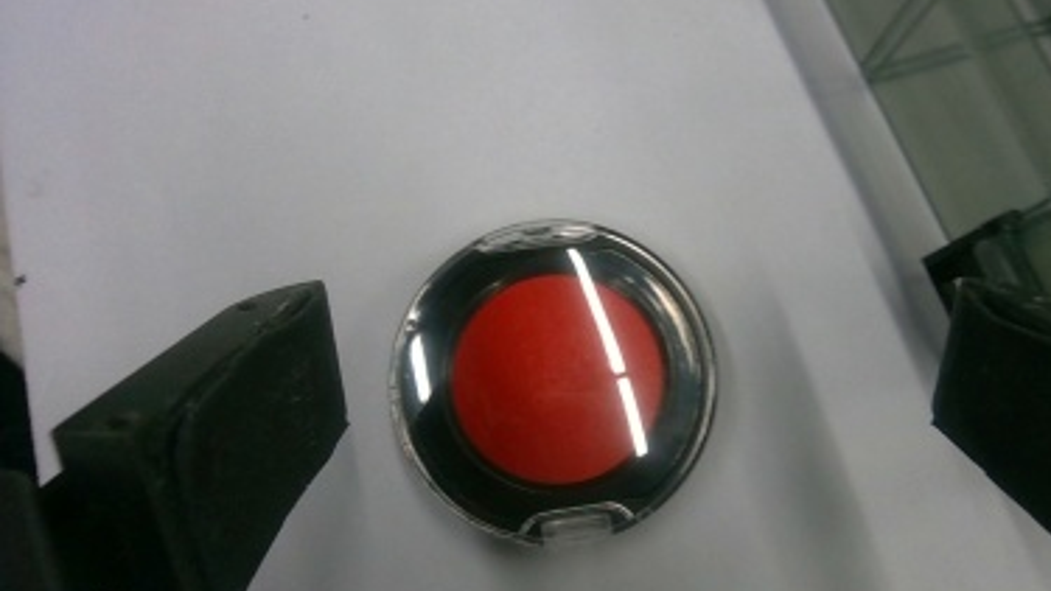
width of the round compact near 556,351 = 6 cm
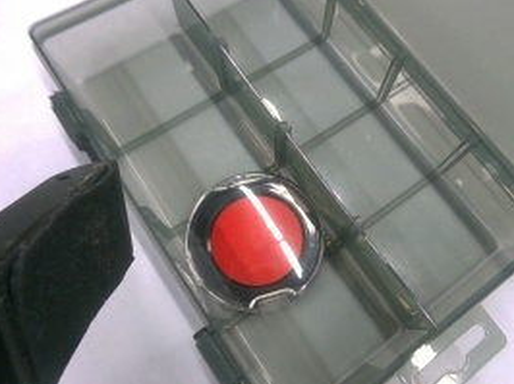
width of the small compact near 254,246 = 6 cm
